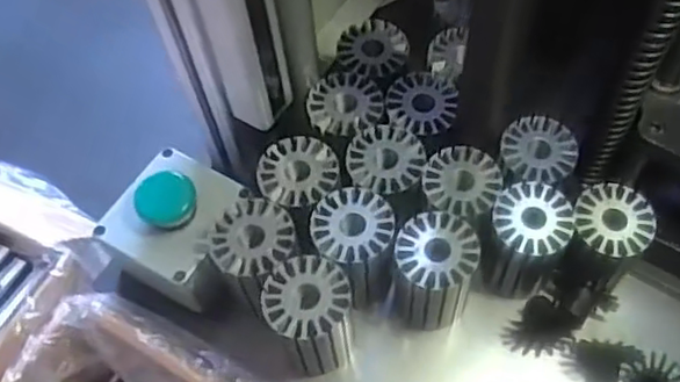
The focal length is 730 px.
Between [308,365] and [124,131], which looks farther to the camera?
[124,131]

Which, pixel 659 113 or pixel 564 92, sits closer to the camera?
pixel 659 113

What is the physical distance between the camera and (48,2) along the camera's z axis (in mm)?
1895

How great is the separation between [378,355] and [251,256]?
0.388ft

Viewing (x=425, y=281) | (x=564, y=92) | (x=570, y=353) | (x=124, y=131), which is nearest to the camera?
(x=425, y=281)

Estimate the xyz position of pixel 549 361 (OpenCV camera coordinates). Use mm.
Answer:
(146, 119, 491)

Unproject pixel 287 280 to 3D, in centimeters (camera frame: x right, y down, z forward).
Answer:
(-3.1, 5.4, 44.9)

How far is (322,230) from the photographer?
0.465 m

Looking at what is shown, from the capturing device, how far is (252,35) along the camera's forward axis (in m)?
0.422

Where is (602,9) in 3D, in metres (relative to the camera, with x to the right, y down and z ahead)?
(0.209, -0.144, 0.556)

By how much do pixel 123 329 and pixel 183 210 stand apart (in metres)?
0.091

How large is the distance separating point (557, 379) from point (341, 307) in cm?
16.7

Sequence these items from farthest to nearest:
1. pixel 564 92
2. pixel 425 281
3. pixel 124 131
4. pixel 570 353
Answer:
1. pixel 124 131
2. pixel 564 92
3. pixel 570 353
4. pixel 425 281

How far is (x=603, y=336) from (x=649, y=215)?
3.79 inches

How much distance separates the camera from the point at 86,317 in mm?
506

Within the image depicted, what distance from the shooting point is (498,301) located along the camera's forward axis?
1.663ft

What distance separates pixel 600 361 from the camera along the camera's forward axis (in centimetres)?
48.1

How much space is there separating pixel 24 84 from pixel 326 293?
5.055 feet

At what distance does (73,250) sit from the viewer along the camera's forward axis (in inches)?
21.44

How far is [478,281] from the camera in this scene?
0.513 metres

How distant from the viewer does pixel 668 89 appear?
463mm
